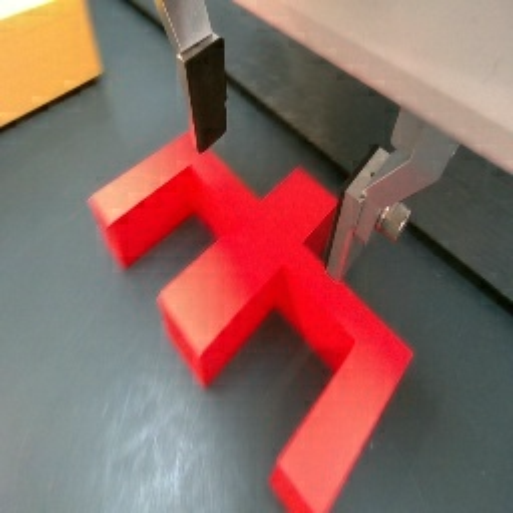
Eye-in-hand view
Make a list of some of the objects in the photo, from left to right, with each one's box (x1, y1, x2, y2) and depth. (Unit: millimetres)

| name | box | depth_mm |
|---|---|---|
| yellow block | [0, 0, 102, 126] | 229 |
| red E-shaped block | [90, 136, 411, 513] | 154 |

